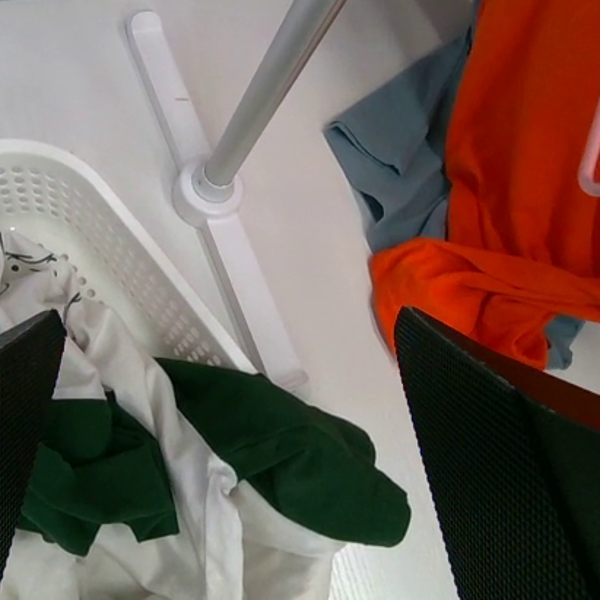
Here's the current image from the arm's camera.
[request] If the robot was trying to centre the orange shirt at 537,250, did its aim overshoot to the left?
[reply] yes
[request] In a right-to-left scan of the image, is the orange shirt at 537,250 met after or before the midpoint?
[reply] before
